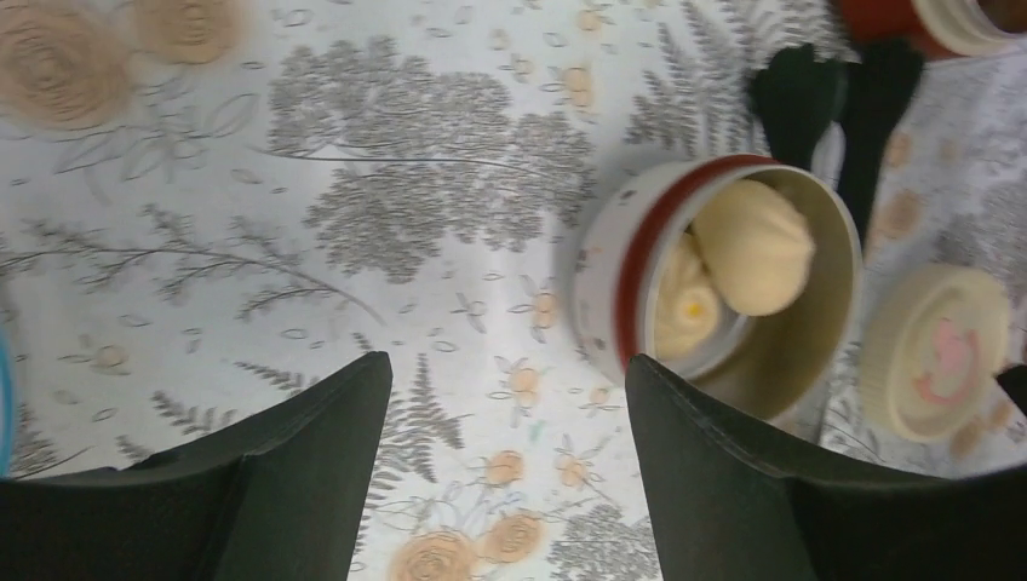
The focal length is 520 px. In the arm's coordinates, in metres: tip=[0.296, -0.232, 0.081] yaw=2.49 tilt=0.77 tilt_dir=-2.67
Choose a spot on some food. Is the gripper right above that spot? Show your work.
Food: at (753, 239)
Going straight down, the gripper lands at: (441, 309)
Error right in the picture ≈ 0.107 m
Error up in the picture ≈ 0.031 m
Picture right, in the arm's axes = (cos(yaw), sin(yaw)) = (cos(2.49), sin(2.49)) = (-0.795, 0.606)
Picture up, in the arm's axes = (-sin(yaw), cos(yaw)) = (-0.606, -0.795)
Move = error right × picture right + error up × picture up = 0.107 × (-0.795, 0.606) + 0.031 × (-0.606, -0.795) = (-0.104, 0.040) m
New position = tip + move = (0.296, -0.232) + (-0.104, 0.040) = (0.192, -0.192) m
Length of the move = √((-0.104)² + 0.040²) = 0.111 m
Lined up (within 0.02 m)? 0.111 ≥ 0.02, so no
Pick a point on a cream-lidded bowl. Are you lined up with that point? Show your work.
Cream-lidded bowl: at (761, 362)
Going straight down, the gripper lands at: (441, 309)
Error right in the picture ≈ 0.146 m
Error up in the picture ≈ -0.030 m
Picture right, in the arm's axes = (cos(yaw), sin(yaw)) = (cos(2.49), sin(2.49)) = (-0.795, 0.606)
Picture up, in the arm's axes = (-sin(yaw), cos(yaw)) = (-0.606, -0.795)
Move = error right × picture right + error up × picture up = 0.146 × (-0.795, 0.606) + (-0.030) × (-0.606, -0.795) = (-0.098, 0.112) m
New position = tip + move = (0.296, -0.232) + (-0.098, 0.112) = (0.198, -0.120) m
Length of the move = √((-0.098)² + 0.112²) = 0.149 m
Lined up (within 0.02 m)? 0.149 ≥ 0.02, so no
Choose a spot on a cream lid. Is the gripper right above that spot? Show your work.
Cream lid: at (935, 338)
Going straight down, the gripper lands at: (441, 309)
Error right in the picture ≈ 0.305 m
Error up in the picture ≈ -0.037 m
Picture right, in the arm's axes = (cos(yaw), sin(yaw)) = (cos(2.49), sin(2.49)) = (-0.795, 0.606)
Picture up, in the arm's axes = (-sin(yaw), cos(yaw)) = (-0.606, -0.795)
Move = error right × picture right + error up × picture up = 0.305 × (-0.795, 0.606) + (-0.037) × (-0.606, -0.795) = (-0.220, 0.214) m
New position = tip + move = (0.296, -0.232) + (-0.220, 0.214) = (0.076, -0.018) m
Length of the move = √((-0.220)² + 0.214²) = 0.307 m
Lined up (within 0.02 m)? 0.307 ≥ 0.02, so no
